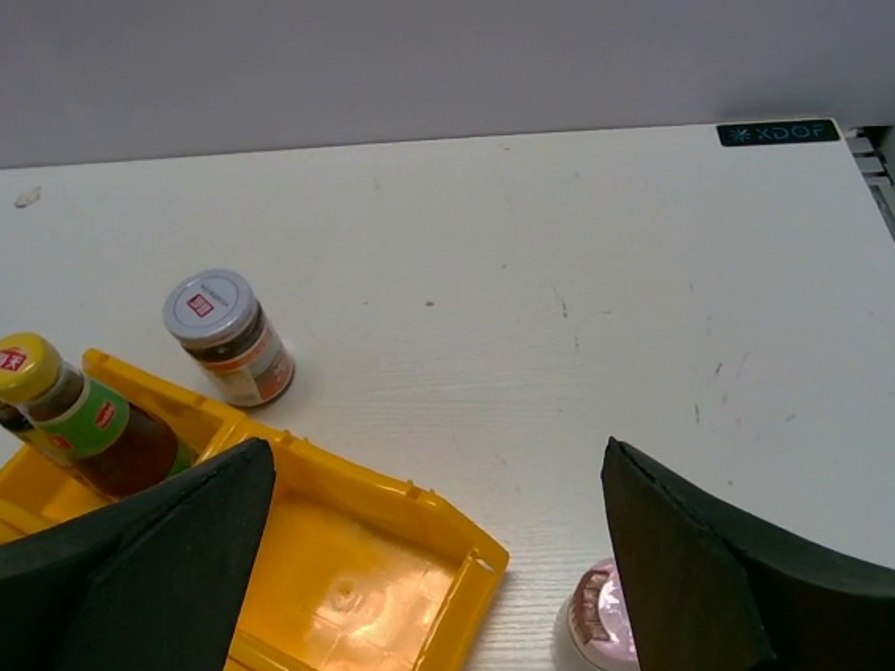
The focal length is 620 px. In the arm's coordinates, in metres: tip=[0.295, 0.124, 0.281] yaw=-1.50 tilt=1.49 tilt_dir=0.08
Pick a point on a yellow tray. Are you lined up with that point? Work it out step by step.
Yellow tray: pixel (375, 582)
Where the gripper would land, going straight down: (507, 665)
Error right in the picture: about -0.084 m
Error up in the picture: about 0.050 m
Picture right, in the arm's axes = (cos(yaw), sin(yaw)) = (cos(-1.50), sin(-1.50)) = (0.071, -0.997)
Picture up, in the arm's axes = (-sin(yaw), cos(yaw)) = (0.997, 0.071)
Move = error right * picture right + error up * picture up = -0.084 * (0.071, -0.997) + 0.050 * (0.997, 0.071) = (0.044, 0.087) m
Target = tip + move = (0.295, 0.124) + (0.044, 0.087) = (0.339, 0.211) m
Distance to move = sqrt(0.044^2 + 0.087^2) = 0.097 m
Lined up (within 0.02 m)? 0.097 >= 0.02, so no
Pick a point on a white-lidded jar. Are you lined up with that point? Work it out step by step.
White-lidded jar: pixel (593, 637)
Where the gripper would land, going straight down: (507, 665)
Error right in the picture: about 0.045 m
Error up in the picture: about -0.008 m (measured in the arm's xy plane; from this camera angle, the point appears above the landing spot)
Picture right, in the arm's axes = (cos(yaw), sin(yaw)) = (cos(-1.50), sin(-1.50)) = (0.071, -0.997)
Picture up, in the arm's axes = (-sin(yaw), cos(yaw)) = (0.997, 0.071)
Move = error right * picture right + error up * picture up = 0.045 * (0.071, -0.997) + (-0.008) * (0.997, 0.071) = (-0.005, -0.045) m
Target = tip + move = (0.295, 0.124) + (-0.005, -0.045) = (0.290, 0.079) m
Distance to move = sqrt((-0.005)^2 + (-0.045)^2) = 0.045 m
Lined up (within 0.02 m)? 0.045 >= 0.02, so no
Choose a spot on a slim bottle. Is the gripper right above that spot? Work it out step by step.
Slim bottle: pixel (120, 448)
Where the gripper would land, going straight down: (507, 665)
Error right in the picture: about -0.199 m
Error up in the picture: about 0.088 m
Picture right, in the arm's axes = (cos(yaw), sin(yaw)) = (cos(-1.50), sin(-1.50)) = (0.071, -0.997)
Picture up, in the arm's axes = (-sin(yaw), cos(yaw)) = (0.997, 0.071)
Move = error right * picture right + error up * picture up = -0.199 * (0.071, -0.997) + 0.088 * (0.997, 0.071) = (0.074, 0.205) m
Target = tip + move = (0.295, 0.124) + (0.074, 0.205) = (0.369, 0.329) m
Distance to move = sqrt(0.074^2 + 0.205^2) = 0.218 m
Lined up (within 0.02 m)? 0.218 >= 0.02, so no
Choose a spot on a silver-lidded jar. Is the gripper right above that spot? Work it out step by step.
Silver-lidded jar: pixel (215, 315)
Where the gripper would land, going straight down: (507, 665)
Error right in the picture: about -0.182 m
Error up in the picture: about 0.200 m
Picture right, in the arm's axes = (cos(yaw), sin(yaw)) = (cos(-1.50), sin(-1.50)) = (0.071, -0.997)
Picture up, in the arm's axes = (-sin(yaw), cos(yaw)) = (0.997, 0.071)
Move = error right * picture right + error up * picture up = -0.182 * (0.071, -0.997) + 0.200 * (0.997, 0.071) = (0.186, 0.196) m
Target = tip + move = (0.295, 0.124) + (0.186, 0.196) = (0.481, 0.320) m
Distance to move = sqrt(0.186^2 + 0.196^2) = 0.270 m
Lined up (within 0.02 m)? 0.270 >= 0.02, so no
